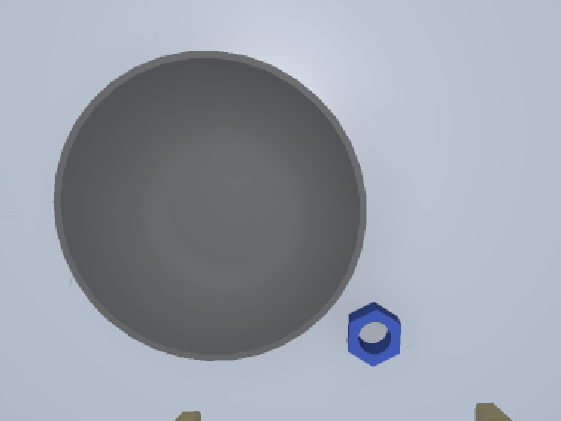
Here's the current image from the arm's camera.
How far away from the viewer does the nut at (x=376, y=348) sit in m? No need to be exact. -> 0.20 m.
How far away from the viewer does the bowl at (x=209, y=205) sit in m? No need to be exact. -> 0.21 m.
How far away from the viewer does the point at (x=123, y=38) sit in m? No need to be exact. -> 0.21 m.
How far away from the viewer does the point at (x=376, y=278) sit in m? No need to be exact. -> 0.21 m.
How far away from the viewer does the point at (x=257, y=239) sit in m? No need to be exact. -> 0.21 m.
